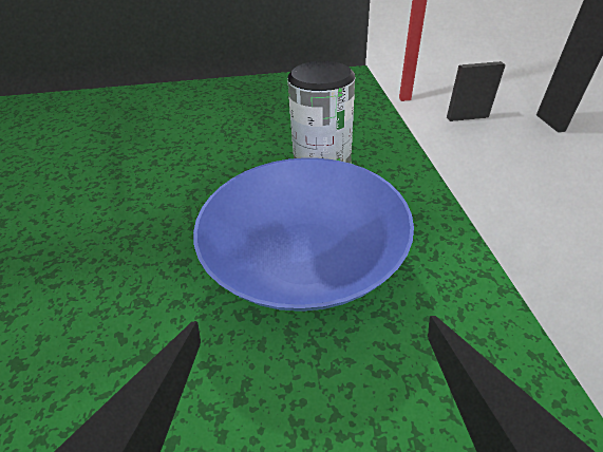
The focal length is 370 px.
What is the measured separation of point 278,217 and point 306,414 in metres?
0.192

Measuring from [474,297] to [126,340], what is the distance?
0.284m

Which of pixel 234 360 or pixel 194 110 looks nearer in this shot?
pixel 234 360

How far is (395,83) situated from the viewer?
244.1 centimetres

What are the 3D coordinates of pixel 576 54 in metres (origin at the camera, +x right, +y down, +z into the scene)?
(1.310, -0.819, 1.730)

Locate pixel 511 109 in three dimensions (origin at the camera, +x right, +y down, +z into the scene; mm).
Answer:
(1219, -677, 2110)

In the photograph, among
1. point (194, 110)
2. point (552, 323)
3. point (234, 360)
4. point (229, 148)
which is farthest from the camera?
point (552, 323)

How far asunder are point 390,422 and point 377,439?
1.4 cm

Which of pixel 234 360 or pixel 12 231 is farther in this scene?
pixel 12 231

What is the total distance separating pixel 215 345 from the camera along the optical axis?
0.284 metres

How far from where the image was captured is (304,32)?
2.257 ft

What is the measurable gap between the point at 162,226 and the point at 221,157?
0.134 m

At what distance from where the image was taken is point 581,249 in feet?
4.297

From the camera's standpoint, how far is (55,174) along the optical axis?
0.469m

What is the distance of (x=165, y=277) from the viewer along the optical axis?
33.7 centimetres

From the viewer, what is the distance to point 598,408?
0.923 m

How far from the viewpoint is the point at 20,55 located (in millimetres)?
665
